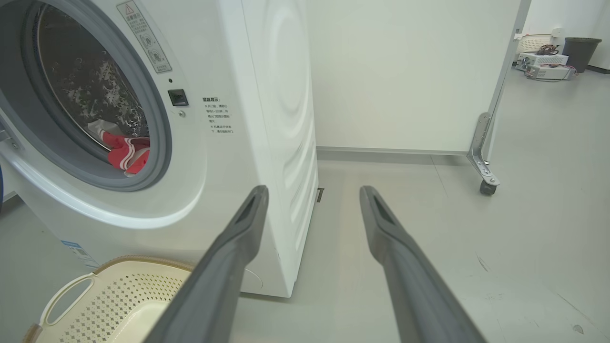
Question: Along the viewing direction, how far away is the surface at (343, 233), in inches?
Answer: The depth is 28.6 inches.

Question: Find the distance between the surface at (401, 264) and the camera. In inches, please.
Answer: The camera is 2.8 inches from the surface at (401, 264).

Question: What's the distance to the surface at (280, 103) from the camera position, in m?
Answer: It's 0.422 metres away.

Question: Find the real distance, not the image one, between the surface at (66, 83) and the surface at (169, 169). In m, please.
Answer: They're about 0.328 metres apart.

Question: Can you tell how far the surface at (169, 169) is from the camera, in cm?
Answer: 39.0 centimetres, roughly.

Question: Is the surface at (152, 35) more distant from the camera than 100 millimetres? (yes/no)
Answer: Yes.

